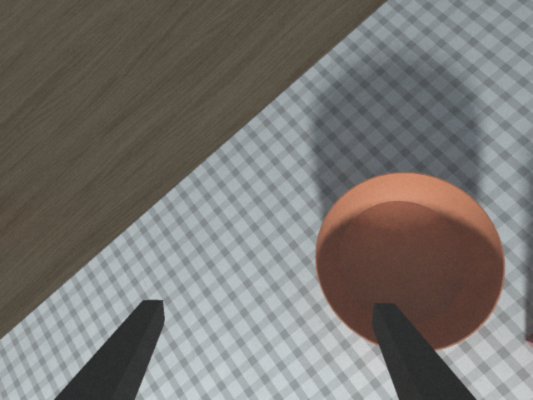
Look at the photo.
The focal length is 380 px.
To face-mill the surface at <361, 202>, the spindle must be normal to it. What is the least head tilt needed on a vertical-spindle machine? 61°
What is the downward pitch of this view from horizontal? 72°
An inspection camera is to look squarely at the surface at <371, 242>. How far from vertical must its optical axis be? 0°
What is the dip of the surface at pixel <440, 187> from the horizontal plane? 80°
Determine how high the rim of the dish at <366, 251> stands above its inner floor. 4 cm
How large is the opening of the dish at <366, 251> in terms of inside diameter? 13 cm
